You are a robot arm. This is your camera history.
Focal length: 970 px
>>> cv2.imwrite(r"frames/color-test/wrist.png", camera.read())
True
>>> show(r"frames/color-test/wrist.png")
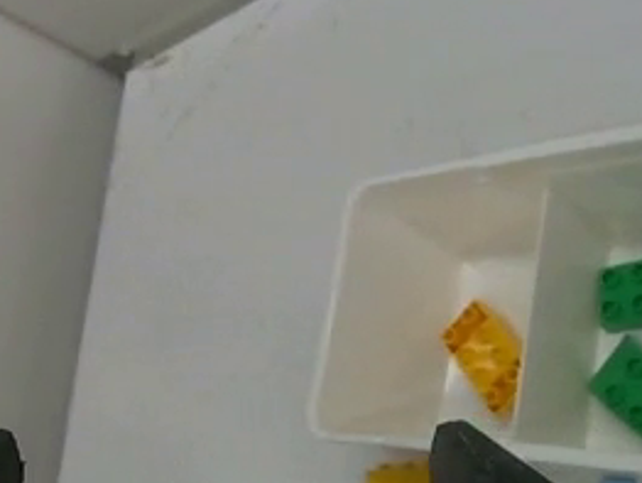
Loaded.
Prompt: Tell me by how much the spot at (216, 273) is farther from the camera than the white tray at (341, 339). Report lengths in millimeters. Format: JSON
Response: {"value_mm": 242}

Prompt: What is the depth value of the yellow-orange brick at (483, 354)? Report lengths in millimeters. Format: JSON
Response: {"value_mm": 523}

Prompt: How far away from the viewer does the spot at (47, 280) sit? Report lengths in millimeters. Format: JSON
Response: {"value_mm": 949}

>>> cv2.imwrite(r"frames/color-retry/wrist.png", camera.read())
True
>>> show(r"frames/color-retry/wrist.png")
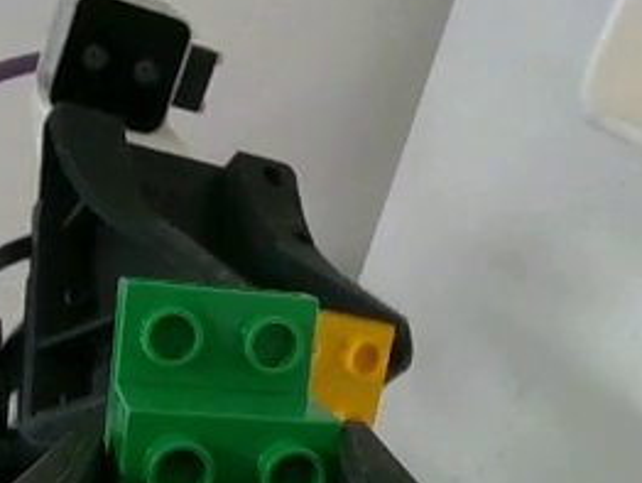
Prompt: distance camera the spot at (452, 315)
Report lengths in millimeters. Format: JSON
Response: {"value_mm": 585}

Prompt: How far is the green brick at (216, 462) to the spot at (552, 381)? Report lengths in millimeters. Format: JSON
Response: {"value_mm": 355}

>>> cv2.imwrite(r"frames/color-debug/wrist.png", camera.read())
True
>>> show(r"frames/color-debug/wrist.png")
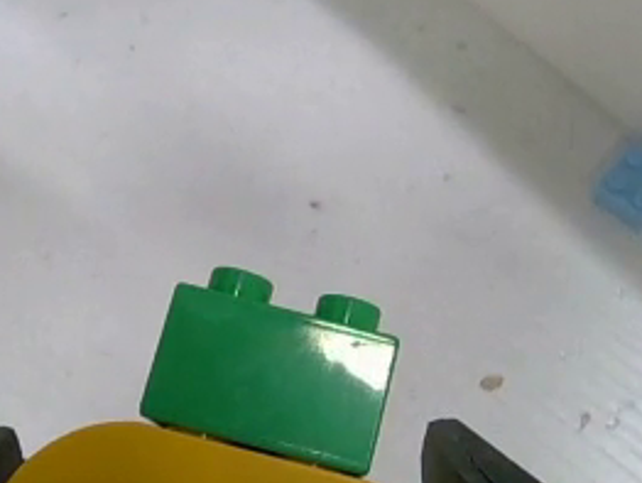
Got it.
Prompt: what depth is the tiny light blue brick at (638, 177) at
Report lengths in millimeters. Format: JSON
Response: {"value_mm": 255}

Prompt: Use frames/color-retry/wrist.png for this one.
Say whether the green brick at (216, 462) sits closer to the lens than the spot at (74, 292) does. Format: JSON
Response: {"value": true}

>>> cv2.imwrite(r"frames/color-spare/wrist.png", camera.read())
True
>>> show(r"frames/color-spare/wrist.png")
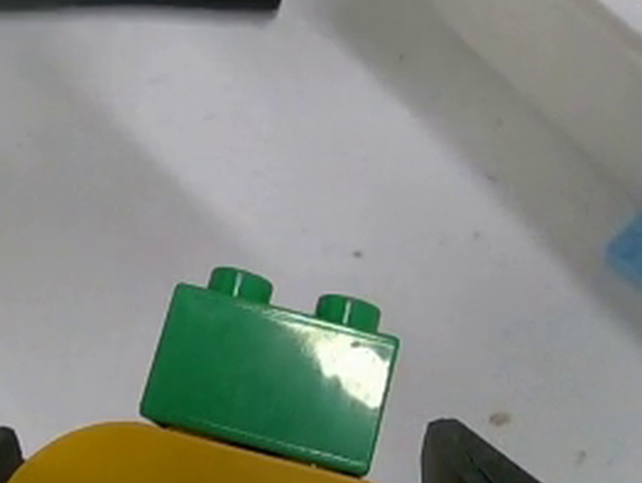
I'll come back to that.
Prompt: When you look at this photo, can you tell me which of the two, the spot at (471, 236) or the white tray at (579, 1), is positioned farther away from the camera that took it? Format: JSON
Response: {"value": "spot at (471, 236)"}

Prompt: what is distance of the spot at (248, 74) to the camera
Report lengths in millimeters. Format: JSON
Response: {"value_mm": 356}

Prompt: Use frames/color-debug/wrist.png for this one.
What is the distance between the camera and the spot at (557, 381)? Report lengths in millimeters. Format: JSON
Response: {"value_mm": 249}

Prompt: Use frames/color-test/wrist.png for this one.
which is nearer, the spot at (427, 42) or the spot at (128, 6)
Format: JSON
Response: {"value": "spot at (427, 42)"}

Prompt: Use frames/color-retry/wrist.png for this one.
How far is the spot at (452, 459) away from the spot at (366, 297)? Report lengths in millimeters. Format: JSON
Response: {"value_mm": 320}

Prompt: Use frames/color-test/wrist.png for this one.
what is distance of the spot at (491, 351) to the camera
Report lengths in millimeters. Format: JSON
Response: {"value_mm": 517}

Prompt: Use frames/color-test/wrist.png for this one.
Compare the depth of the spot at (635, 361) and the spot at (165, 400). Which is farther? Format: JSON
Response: {"value": "spot at (165, 400)"}

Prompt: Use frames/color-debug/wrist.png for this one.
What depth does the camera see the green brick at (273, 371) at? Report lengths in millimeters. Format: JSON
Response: {"value_mm": 128}

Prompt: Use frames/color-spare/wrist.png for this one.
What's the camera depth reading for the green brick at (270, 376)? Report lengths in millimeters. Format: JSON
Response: {"value_mm": 127}

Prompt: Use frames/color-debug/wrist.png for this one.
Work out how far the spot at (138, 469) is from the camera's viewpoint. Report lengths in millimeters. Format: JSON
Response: {"value_mm": 123}

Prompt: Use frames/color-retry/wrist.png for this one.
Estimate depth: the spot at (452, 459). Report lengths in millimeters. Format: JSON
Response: {"value_mm": 534}

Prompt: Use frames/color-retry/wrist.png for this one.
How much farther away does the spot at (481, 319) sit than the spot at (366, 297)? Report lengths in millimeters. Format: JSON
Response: {"value_mm": 310}

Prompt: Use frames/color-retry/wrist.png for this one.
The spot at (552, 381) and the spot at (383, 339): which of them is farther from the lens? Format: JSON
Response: {"value": "spot at (552, 381)"}

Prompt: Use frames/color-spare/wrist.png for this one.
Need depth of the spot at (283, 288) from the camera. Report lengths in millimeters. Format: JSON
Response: {"value_mm": 316}

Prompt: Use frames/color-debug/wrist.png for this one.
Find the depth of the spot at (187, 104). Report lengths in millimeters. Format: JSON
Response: {"value_mm": 296}

